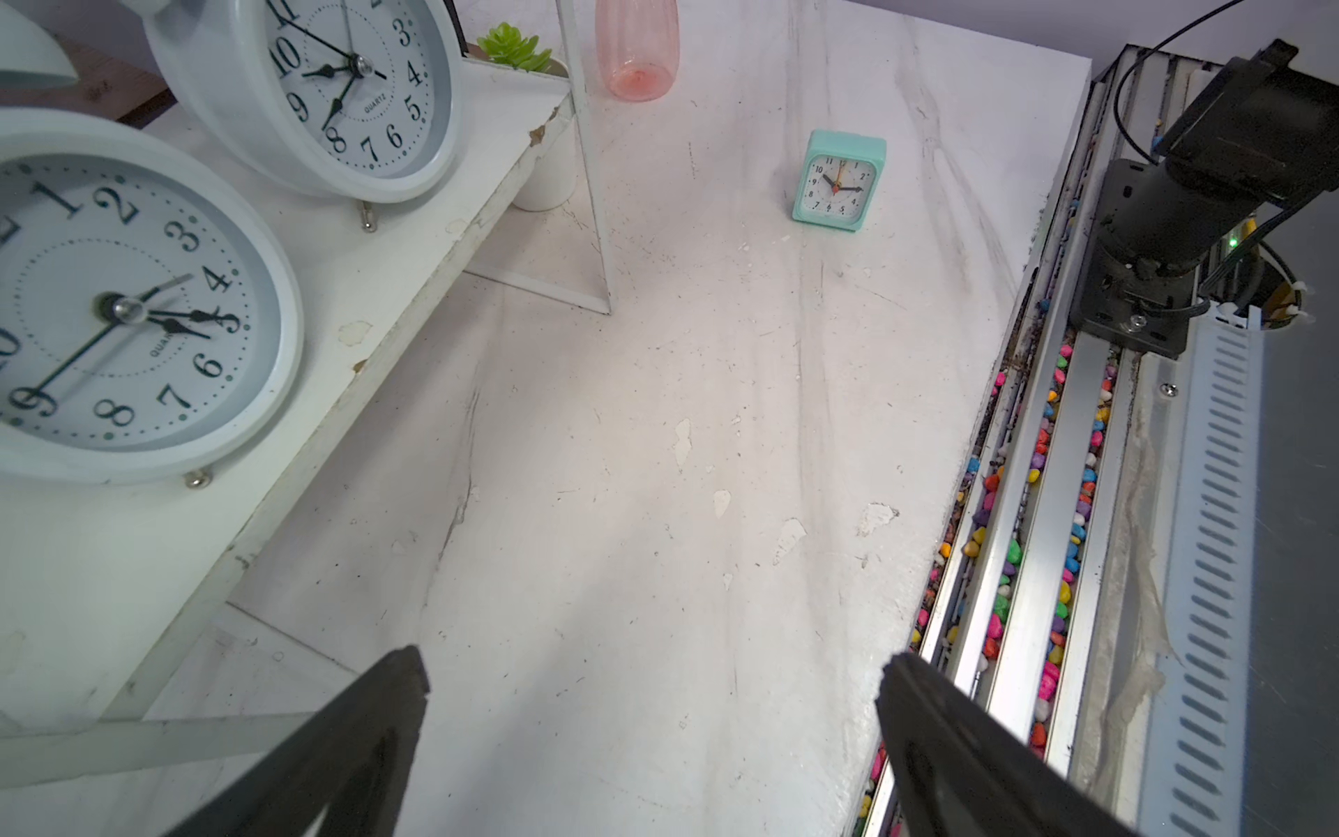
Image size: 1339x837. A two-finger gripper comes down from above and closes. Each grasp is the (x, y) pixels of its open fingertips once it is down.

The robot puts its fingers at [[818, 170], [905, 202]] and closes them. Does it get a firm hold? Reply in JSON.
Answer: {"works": false, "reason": "finger_hits_object"}

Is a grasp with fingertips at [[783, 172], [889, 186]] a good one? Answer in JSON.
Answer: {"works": true}

